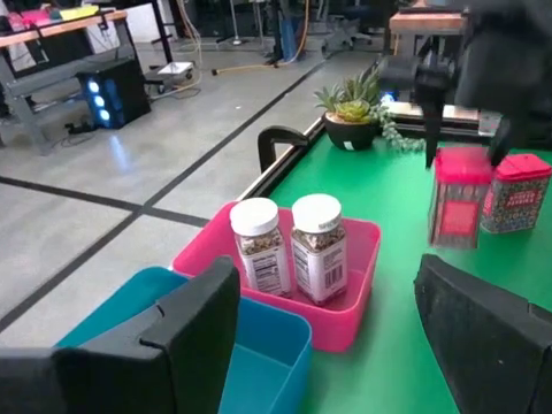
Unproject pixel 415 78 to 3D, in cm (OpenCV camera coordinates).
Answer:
(11.9, -10.9, 31.1)

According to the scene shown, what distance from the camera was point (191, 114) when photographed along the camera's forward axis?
360.2 cm

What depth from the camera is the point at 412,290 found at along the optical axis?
0.400m

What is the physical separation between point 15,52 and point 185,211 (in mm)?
2204

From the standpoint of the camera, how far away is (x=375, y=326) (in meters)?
0.369

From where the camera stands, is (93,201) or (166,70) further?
(166,70)

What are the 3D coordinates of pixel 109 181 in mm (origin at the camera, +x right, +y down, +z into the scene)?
(-1163, -181, 2660)

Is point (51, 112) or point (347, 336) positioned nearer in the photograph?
point (347, 336)

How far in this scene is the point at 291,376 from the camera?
27.3 centimetres

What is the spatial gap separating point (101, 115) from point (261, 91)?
1.561 meters

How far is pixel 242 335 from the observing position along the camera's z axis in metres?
0.359

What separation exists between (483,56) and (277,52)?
15.888ft

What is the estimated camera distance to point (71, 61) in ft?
11.101

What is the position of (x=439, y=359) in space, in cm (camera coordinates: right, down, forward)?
(4.0, 3.7, 8.9)

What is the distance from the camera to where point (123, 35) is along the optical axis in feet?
11.838

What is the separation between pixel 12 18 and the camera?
3015mm

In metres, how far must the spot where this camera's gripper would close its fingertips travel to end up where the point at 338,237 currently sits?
0.256

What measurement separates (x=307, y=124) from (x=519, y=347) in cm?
310.3

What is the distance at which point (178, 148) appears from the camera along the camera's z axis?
2974 millimetres

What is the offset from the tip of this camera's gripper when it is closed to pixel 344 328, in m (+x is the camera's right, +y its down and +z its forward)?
(0.045, 0.085, 0.211)

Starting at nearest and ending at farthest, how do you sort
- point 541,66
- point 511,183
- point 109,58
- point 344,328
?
point 541,66, point 344,328, point 511,183, point 109,58

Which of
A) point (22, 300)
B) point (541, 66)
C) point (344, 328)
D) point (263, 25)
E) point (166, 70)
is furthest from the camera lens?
point (263, 25)

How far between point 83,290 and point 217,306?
193.3 centimetres

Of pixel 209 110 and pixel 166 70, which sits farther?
pixel 166 70

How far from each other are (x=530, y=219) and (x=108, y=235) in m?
2.089

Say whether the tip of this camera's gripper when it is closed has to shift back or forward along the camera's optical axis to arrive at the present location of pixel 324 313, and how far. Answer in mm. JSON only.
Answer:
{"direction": "forward", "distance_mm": 199}

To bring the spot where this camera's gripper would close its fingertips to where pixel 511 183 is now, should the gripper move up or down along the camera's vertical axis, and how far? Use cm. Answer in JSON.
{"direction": "up", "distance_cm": 4.7}
